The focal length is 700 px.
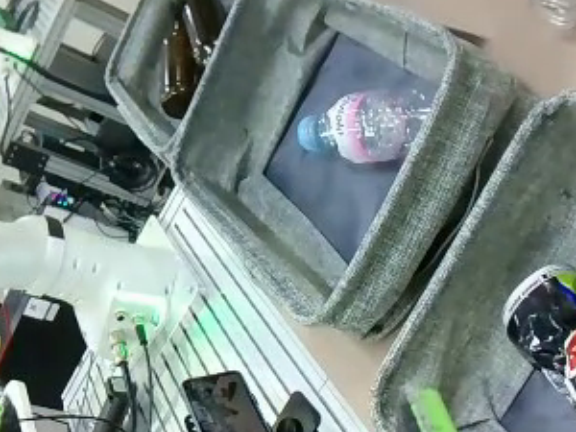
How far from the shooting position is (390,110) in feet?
1.82

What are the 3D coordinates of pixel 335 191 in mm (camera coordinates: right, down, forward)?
(41, -22, 605)

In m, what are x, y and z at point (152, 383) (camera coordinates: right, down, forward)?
(-0.199, 0.250, 1.004)

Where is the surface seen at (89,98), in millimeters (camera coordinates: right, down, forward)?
(-690, -415, 2348)

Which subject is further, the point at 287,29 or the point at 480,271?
the point at 287,29

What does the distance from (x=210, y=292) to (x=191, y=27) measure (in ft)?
1.21

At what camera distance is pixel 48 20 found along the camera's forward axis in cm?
214.2

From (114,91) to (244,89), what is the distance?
0.989 feet

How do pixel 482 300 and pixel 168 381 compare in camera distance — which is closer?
pixel 482 300

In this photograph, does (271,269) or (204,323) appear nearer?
(271,269)

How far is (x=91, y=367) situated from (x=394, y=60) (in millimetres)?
826

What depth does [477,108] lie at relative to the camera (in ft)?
1.43

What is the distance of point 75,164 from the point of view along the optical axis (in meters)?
2.52

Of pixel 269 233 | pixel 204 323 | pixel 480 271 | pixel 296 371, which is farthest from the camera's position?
pixel 204 323

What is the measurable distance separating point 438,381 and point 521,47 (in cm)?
25.5

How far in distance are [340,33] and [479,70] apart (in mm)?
256

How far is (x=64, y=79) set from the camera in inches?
90.63

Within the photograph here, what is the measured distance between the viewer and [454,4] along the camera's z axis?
56.6cm

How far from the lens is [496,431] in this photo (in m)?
0.41

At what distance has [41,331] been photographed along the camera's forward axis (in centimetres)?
225.6

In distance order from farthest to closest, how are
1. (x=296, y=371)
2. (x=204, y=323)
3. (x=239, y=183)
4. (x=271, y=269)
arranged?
(x=204, y=323) > (x=296, y=371) > (x=239, y=183) > (x=271, y=269)

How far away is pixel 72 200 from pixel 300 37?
2140 millimetres

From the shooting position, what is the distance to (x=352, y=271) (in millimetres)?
452
